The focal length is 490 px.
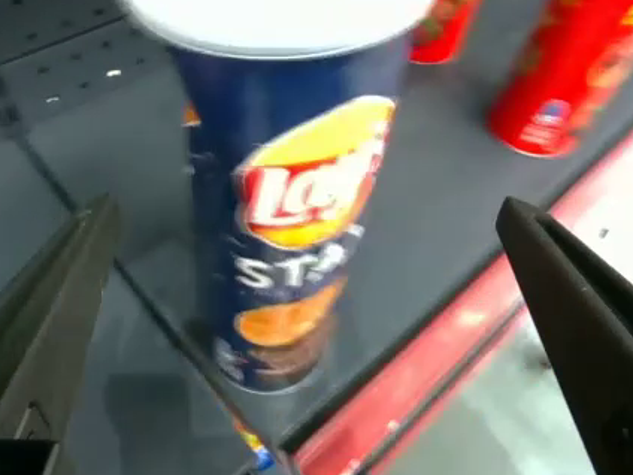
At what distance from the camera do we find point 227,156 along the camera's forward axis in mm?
125

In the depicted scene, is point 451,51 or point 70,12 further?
point 451,51

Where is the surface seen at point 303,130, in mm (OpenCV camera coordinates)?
(-3, -25, 114)

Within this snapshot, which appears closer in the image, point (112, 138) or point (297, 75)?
point (297, 75)

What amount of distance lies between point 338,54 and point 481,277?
0.239 m

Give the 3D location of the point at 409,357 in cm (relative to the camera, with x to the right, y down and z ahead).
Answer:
(5.1, 6.7, 27.5)

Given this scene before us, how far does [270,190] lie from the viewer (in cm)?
12.9

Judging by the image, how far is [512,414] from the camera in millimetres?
1197

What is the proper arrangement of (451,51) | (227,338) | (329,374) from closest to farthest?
(227,338) → (329,374) → (451,51)

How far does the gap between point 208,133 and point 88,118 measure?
0.282m

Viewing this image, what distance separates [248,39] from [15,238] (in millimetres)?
268

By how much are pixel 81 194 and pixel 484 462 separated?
110.4 cm

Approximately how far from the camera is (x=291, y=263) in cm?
15.3

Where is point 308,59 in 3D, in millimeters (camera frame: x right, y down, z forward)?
(-2, -36, 99)

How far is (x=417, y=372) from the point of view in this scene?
0.277 metres

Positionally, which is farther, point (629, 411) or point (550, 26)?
point (550, 26)

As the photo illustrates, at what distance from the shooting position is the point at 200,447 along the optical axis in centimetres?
23.7

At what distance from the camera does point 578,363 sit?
99 mm

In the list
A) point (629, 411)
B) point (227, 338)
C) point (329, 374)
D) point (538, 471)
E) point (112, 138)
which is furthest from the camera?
point (538, 471)

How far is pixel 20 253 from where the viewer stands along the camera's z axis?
0.288m

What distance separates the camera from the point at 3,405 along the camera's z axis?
0.068 m

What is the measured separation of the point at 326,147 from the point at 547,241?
2.12 inches

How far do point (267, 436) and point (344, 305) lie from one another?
83 millimetres
